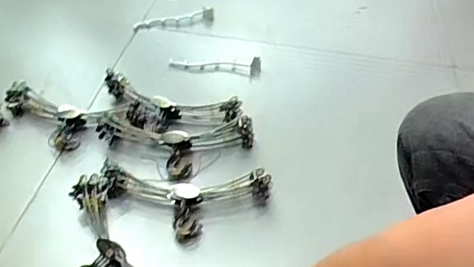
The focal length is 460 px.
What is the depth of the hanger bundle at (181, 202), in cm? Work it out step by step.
Opposite edges: (102, 172), (271, 181)
True size ≈ 29.1 cm
Apparent size = √((271 - 102)² + (181 - 172)²) = 169 px
Depth = focal length × true size / apparent size = 460 × 29.1 / 169 = 79.2 cm
